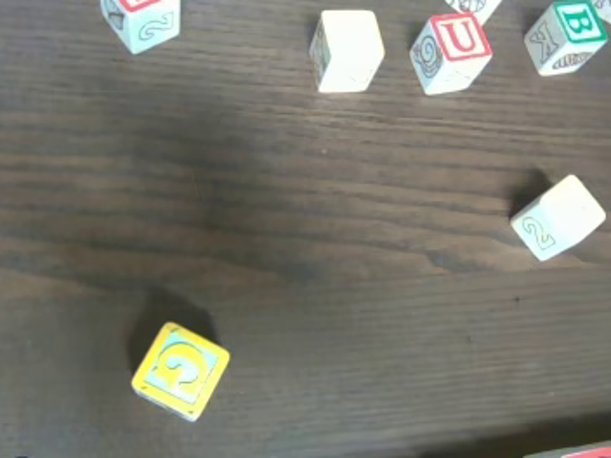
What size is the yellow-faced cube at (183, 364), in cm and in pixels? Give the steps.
Physical size ≈ 3.1 cm
Edges: (163, 405), (198, 335)
Apparent size = √((198 - 163)² + (405 - 335)²) = 78 px
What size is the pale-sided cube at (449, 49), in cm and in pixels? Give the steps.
Physical size ≈ 4.3 cm
Edges: (436, 16), (465, 88)
Apparent size = √((465 - 436)² + (88 - 16)²) = 78 px
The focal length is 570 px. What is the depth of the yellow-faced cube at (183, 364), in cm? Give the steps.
Depth = focal length · physical size / apparent size = 570 · 3.1 / 78 = 22.7 cm
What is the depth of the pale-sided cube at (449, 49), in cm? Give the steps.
Depth = focal length · physical size / apparent size = 570 · 4.3 / 78 = 31.4 cm
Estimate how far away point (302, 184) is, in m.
0.296
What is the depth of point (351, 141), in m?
0.310
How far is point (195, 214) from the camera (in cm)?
27.8
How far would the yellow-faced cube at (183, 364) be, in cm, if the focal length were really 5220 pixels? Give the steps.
Depth = focal length · physical size / apparent size = 5220 · 3.1 / 78 = 207.5 cm
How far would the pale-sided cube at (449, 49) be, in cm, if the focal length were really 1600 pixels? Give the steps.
Depth = focal length · physical size / apparent size = 1600 · 4.3 / 78 = 88.2 cm
